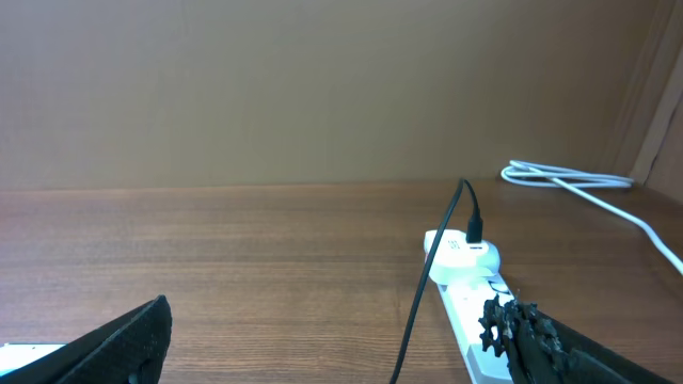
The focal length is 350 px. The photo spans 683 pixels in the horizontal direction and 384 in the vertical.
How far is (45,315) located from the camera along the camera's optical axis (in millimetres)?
346

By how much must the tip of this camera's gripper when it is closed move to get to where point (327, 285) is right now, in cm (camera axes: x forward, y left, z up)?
(28.4, 1.2, -6.8)

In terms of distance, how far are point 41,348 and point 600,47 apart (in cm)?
81.0

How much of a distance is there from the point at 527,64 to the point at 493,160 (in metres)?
0.168

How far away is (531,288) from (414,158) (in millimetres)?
312

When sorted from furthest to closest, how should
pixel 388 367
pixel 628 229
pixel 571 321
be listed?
pixel 628 229 > pixel 571 321 > pixel 388 367

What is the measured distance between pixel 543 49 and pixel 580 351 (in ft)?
2.012

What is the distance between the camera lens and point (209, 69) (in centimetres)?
54.4

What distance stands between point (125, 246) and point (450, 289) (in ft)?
1.345

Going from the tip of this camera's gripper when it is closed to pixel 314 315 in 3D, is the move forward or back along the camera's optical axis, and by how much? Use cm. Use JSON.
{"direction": "forward", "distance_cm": 24.4}

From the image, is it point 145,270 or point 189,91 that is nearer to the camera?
point 145,270

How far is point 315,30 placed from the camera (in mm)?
524

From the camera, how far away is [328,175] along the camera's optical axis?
2.071 feet

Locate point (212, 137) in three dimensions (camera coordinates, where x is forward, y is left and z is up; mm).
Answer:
(593, 215, 92)

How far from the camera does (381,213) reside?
1.721 ft

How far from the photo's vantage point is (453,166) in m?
0.631

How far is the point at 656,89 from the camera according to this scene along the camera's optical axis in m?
0.568

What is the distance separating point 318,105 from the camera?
1.885ft

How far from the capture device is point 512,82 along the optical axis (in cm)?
56.9

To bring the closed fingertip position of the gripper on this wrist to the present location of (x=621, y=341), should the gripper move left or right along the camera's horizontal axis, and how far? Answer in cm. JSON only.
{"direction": "right", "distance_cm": 24.8}

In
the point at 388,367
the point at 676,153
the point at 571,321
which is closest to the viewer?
the point at 388,367

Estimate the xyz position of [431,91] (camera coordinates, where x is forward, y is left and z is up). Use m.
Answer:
(0.571, -0.154, 0.165)

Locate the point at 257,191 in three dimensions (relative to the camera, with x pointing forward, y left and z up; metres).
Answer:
(0.606, 0.141, -0.001)

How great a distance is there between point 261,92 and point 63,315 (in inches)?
15.37

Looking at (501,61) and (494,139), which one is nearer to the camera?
(501,61)

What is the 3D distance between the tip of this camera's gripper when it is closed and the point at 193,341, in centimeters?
27.4

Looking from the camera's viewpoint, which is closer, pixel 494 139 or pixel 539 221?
pixel 539 221
